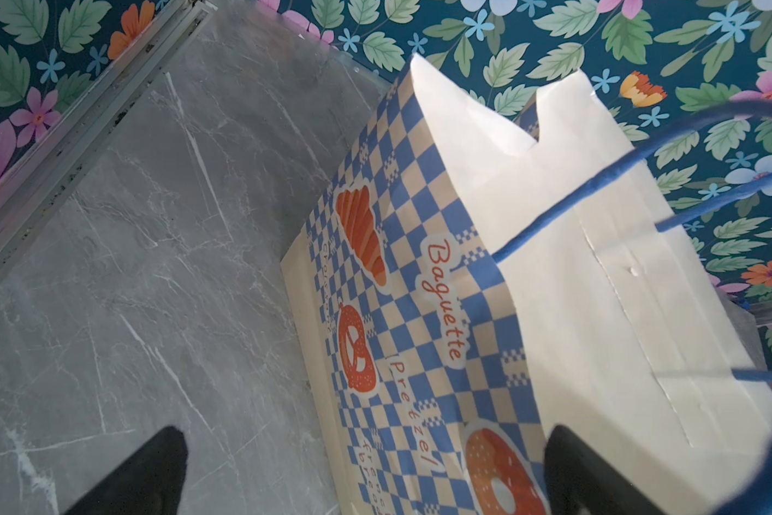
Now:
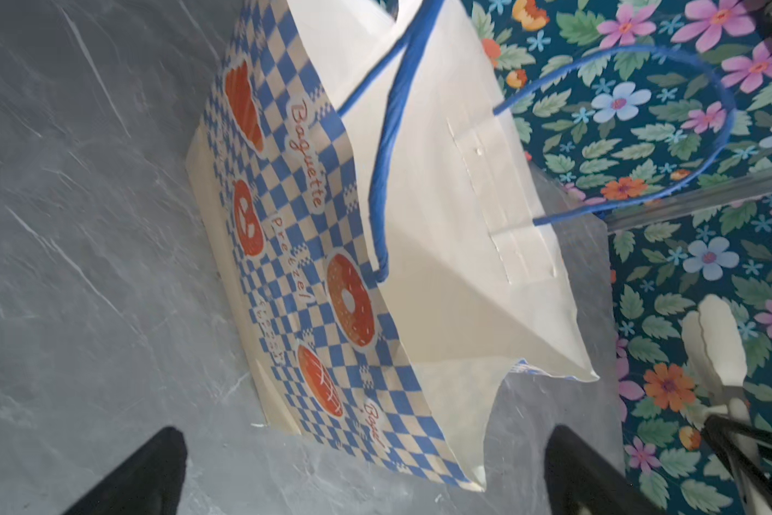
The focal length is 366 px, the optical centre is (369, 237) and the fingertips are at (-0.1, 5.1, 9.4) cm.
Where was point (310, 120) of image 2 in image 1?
[453, 264]
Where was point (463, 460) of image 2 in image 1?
out of view
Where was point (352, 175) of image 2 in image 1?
[517, 339]
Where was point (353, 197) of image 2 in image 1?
[519, 368]
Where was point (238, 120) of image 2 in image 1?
[352, 245]
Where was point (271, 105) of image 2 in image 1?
[400, 239]
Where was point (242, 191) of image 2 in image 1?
[352, 319]
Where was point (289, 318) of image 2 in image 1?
[405, 480]
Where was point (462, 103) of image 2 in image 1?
[607, 213]
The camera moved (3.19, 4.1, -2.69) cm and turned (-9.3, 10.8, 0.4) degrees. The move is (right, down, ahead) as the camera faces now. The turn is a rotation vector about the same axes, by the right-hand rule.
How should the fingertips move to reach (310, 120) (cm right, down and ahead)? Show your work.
In image 1: (453, 264)
Lens distortion: small, but non-square pixels can throw off triangulation
Estimated depth: about 17.0 cm
Right of the camera: about -2.7 cm
Down from the camera: about -5.1 cm
From the fingertips = (right, down, depth) - fingertips = (-2.7, -5.1, 17.0) - (-0.1, 5.1, 9.4) = (-2.6, -10.2, 7.6) cm
Between the fingers? no
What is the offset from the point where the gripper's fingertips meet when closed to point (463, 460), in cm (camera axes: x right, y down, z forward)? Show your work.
In image 1: out of view, so can't triangulate
Estimated depth: about 16.0 cm
Right of the camera: about 4.1 cm
Down from the camera: about 9.1 cm
From the fingertips = (right, down, depth) - fingertips = (4.1, 9.1, 16.0) - (-0.1, 5.1, 9.4) = (4.2, 4.0, 6.6) cm
Between the fingers? no
